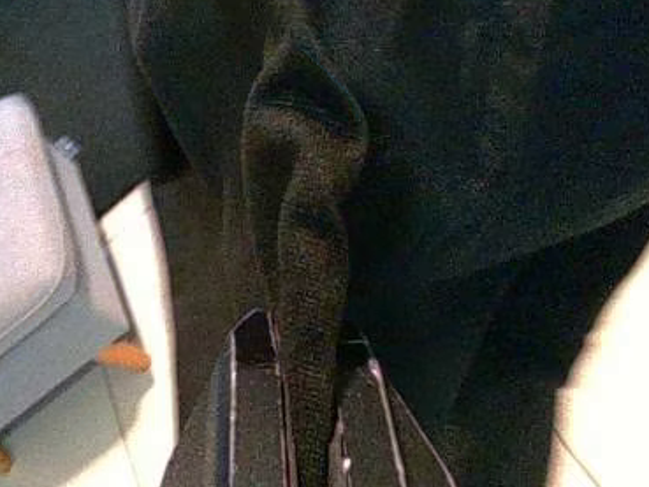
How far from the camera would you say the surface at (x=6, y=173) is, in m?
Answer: The surface at (x=6, y=173) sits about 1.029 metres away.
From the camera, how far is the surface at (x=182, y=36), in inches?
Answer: I'd say 5.0 inches.
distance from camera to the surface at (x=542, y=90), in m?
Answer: It's 0.107 metres away.
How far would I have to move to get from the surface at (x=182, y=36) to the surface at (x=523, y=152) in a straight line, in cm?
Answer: approx 6.3 centimetres
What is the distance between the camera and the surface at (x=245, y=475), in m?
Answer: Roughly 0.070 metres from the viewpoint.
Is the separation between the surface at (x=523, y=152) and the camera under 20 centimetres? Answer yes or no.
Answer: Yes.
